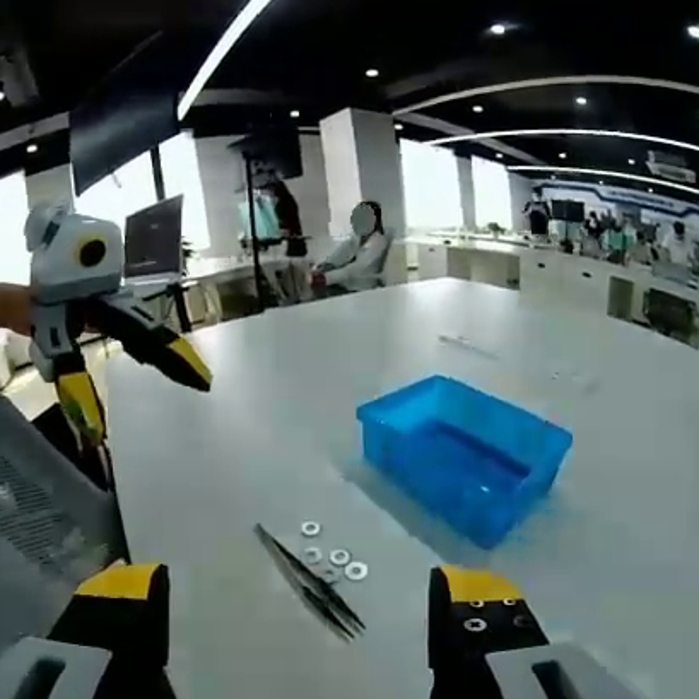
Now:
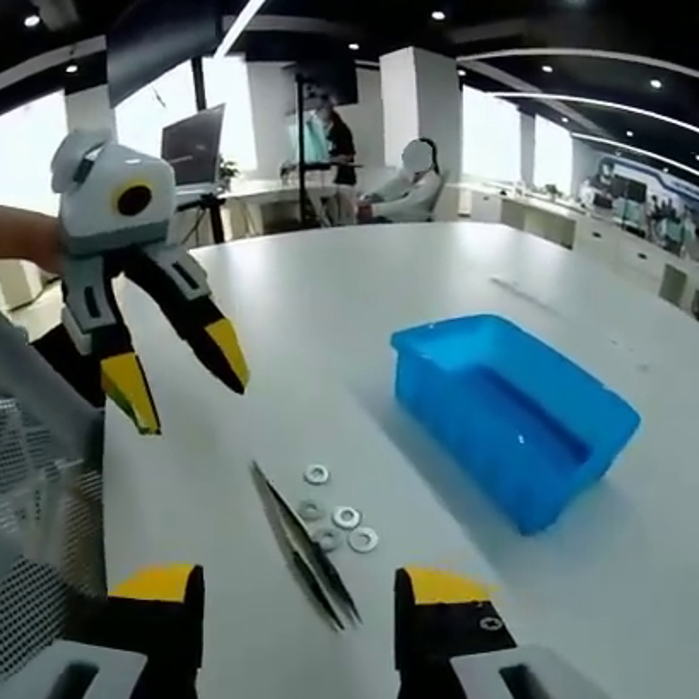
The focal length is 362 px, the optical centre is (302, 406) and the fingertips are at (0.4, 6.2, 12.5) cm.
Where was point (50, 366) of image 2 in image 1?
[63, 456]
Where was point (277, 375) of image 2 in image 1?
[259, 451]
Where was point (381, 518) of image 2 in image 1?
[367, 554]
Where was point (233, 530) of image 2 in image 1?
[250, 578]
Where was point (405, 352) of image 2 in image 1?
[369, 422]
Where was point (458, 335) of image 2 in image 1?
[412, 399]
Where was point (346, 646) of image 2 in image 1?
[359, 660]
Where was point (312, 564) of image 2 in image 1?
[319, 594]
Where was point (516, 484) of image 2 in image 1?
[471, 511]
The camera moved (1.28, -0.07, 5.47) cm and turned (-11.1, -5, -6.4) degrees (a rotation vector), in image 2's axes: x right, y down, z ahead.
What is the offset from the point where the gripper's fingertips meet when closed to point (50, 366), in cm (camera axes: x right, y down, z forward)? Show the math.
Same point in image 1: (63, 456)
Lens distortion: too large to triangulate
Depth ≈ 24.6 cm
Right of the camera ≈ -20.8 cm
Down from the camera ≈ -3.3 cm
Offset = (right, down, depth) - fingertips = (-20.8, -3.3, 24.6) - (0.4, 6.2, 12.5) = (-21.2, -9.5, 12.1) cm
Is that point where the fingertips would close? no
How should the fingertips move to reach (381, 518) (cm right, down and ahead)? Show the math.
Same point in image 1: (367, 554)
Lens distortion: too large to triangulate
Depth ≈ 19.6 cm
Right of the camera ≈ 4.5 cm
Down from the camera ≈ 6.4 cm
Offset = (right, down, depth) - fingertips = (4.5, 6.4, 19.6) - (0.4, 6.2, 12.5) = (4.1, 0.2, 7.1) cm
Is that point where the fingertips would close? no
